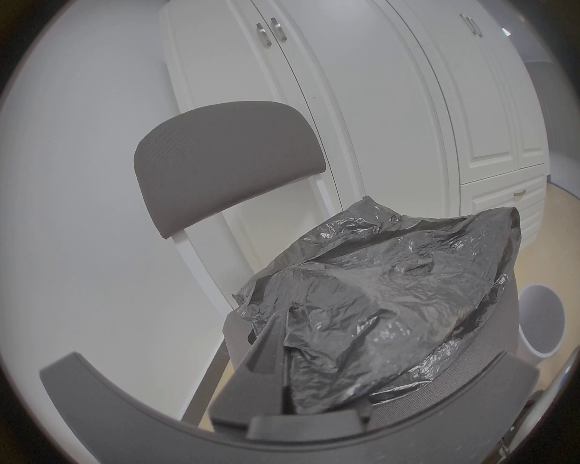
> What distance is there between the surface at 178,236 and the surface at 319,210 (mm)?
364 millimetres
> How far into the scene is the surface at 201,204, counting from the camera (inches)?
8.9 inches
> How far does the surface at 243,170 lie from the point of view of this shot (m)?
0.258 metres
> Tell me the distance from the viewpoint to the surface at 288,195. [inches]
18.2 inches
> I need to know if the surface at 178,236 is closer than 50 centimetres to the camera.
yep
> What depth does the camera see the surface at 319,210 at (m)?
0.457 metres
